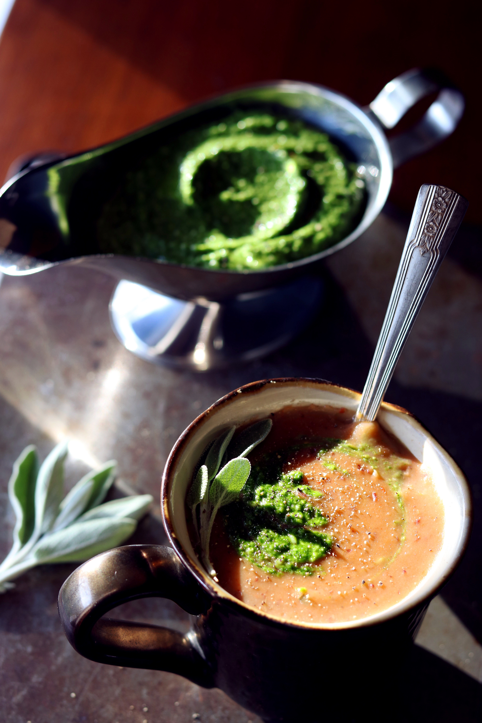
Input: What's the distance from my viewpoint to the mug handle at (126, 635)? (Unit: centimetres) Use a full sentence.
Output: The depth at the mug handle at (126, 635) is 32.4 cm.
